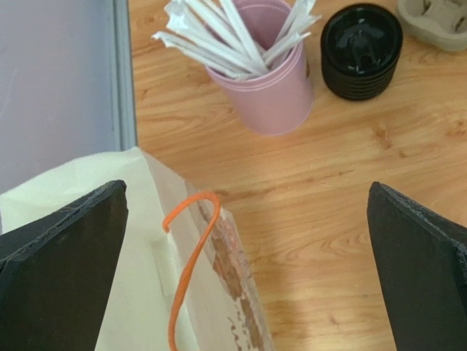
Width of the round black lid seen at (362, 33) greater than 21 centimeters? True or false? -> false
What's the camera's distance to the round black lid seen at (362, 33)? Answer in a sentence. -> The camera sees the round black lid seen at (362, 33) at a depth of 49.6 centimeters.
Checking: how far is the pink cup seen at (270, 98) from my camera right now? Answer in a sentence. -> In this image, the depth of the pink cup seen at (270, 98) is roughly 46.6 centimeters.
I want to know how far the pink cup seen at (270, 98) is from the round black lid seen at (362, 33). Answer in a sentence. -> The distance of the pink cup seen at (270, 98) from the round black lid seen at (362, 33) is about 13.6 centimeters.
